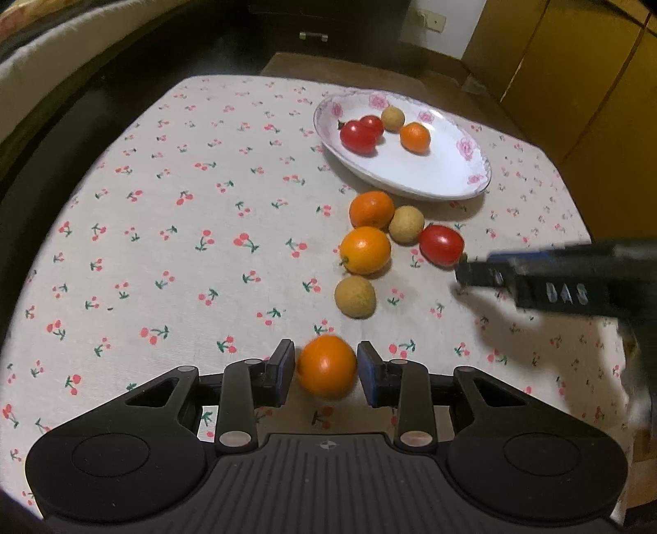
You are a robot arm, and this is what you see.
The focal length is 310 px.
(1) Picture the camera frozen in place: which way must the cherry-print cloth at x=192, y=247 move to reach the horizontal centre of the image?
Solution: right
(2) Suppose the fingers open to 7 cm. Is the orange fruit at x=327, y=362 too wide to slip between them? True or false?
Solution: false
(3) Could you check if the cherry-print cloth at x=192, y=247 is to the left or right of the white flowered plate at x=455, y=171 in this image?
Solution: left
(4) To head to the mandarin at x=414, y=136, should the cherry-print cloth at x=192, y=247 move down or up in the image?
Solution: up
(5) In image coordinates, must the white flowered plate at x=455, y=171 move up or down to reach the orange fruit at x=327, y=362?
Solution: down
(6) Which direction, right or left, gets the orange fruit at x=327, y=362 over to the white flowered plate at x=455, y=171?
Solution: right
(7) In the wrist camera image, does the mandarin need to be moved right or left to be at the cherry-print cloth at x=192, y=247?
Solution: left
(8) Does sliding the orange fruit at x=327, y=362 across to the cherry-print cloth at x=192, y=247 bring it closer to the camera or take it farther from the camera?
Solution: farther
